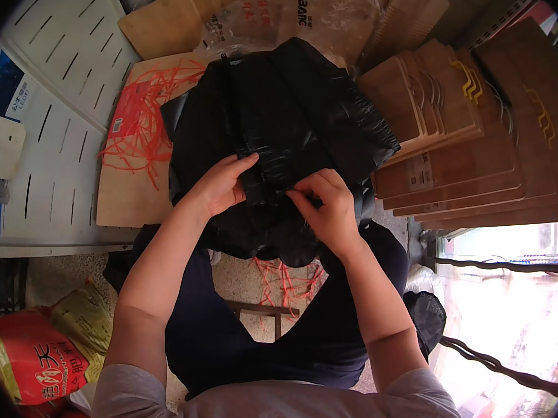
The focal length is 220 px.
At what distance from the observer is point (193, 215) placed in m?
0.295

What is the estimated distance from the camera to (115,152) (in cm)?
42.8

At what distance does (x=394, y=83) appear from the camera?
1.407 ft

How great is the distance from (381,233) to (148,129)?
1.959 ft

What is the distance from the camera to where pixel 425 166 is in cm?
51.3

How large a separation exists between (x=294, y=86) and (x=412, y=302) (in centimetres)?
59.2

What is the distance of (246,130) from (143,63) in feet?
1.716

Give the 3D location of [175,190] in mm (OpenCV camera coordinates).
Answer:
(-189, -33, 369)

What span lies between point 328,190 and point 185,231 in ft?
0.675

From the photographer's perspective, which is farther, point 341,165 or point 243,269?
point 243,269

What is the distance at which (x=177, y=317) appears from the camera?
0.389 m

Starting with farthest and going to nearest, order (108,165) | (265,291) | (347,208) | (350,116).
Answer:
(265,291) > (108,165) > (350,116) > (347,208)

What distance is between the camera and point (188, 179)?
357 mm

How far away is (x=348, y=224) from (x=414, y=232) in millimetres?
807

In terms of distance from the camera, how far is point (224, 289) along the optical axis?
79.8 centimetres

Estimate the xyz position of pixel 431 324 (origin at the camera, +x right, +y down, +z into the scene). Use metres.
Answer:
(0.443, 0.341, 0.459)

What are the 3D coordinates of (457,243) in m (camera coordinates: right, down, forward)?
(0.972, 0.194, 0.892)

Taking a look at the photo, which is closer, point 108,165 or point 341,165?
point 341,165

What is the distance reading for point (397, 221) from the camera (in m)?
0.886

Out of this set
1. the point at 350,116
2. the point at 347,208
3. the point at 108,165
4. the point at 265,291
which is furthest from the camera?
the point at 265,291

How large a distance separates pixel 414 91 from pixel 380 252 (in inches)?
15.50

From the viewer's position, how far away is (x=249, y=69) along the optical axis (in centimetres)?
38.2

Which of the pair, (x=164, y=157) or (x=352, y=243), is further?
(x=164, y=157)
